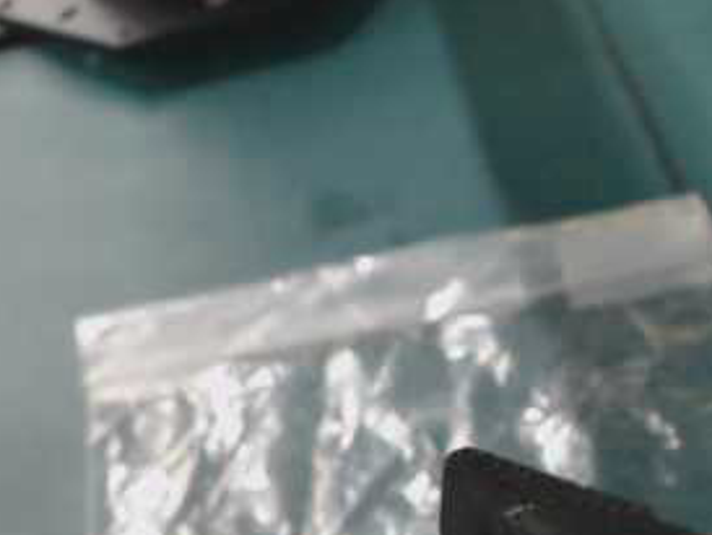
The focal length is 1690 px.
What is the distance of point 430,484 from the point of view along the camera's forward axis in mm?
514

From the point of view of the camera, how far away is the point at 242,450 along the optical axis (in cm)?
54.0

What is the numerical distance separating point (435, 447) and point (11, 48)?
327mm

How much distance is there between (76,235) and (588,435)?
0.229 m

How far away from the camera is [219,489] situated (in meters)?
0.530

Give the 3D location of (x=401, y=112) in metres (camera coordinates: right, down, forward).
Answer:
(0.017, -0.059, 0.666)

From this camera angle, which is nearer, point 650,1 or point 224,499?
point 224,499

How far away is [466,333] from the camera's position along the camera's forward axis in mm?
552

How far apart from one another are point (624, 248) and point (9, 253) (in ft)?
0.776

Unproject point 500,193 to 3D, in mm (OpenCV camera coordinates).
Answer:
(51, -26, 619)

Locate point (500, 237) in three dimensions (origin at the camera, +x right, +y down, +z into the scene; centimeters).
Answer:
(4.7, -0.9, 56.5)

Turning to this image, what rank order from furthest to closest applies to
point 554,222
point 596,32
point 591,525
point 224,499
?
point 596,32, point 554,222, point 224,499, point 591,525

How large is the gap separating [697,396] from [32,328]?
23.8cm

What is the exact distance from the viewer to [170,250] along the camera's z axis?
24.71 inches

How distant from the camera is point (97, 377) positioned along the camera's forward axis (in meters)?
0.575

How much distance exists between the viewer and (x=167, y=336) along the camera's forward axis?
1.911 ft

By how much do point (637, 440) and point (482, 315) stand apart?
73 mm

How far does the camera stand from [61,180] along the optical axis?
0.672 metres

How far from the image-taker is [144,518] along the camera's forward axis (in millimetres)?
526

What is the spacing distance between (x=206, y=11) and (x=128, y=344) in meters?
0.189

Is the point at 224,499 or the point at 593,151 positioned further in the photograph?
the point at 593,151

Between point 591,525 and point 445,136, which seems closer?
point 591,525

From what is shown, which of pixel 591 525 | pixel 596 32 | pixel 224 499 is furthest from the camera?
pixel 596 32
